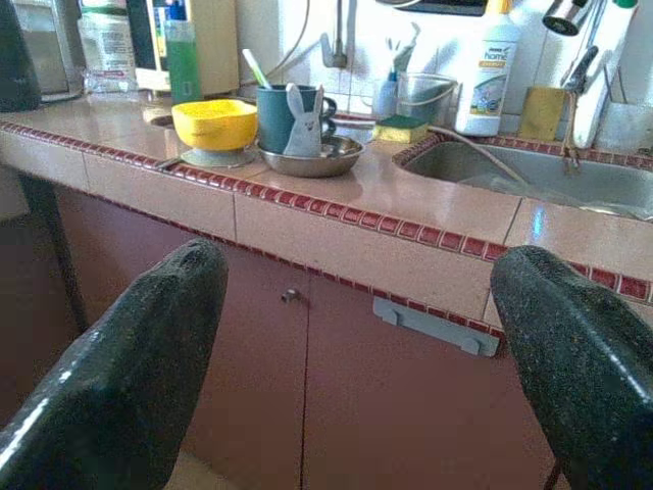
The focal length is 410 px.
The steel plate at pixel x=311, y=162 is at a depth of 18.4 inches.
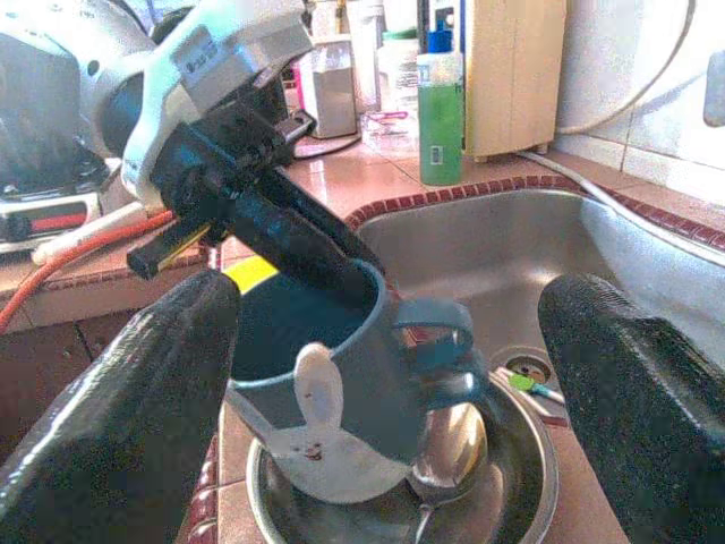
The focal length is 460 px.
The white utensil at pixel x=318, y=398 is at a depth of 6.3 inches.
